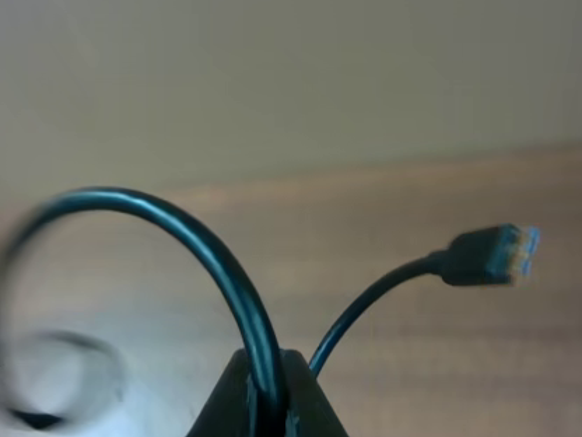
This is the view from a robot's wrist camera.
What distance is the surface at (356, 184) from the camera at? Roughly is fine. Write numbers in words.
Fifty-six centimetres
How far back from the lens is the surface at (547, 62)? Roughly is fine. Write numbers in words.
Forty-five centimetres
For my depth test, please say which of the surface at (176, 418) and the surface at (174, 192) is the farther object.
The surface at (174, 192)
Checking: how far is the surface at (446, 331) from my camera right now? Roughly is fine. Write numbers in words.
Forty-two centimetres
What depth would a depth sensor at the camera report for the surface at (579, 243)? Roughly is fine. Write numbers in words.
Forty-four centimetres
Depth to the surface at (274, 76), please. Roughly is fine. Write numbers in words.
Forty-nine centimetres
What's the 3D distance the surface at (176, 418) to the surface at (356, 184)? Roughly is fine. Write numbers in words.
Thirty-three centimetres
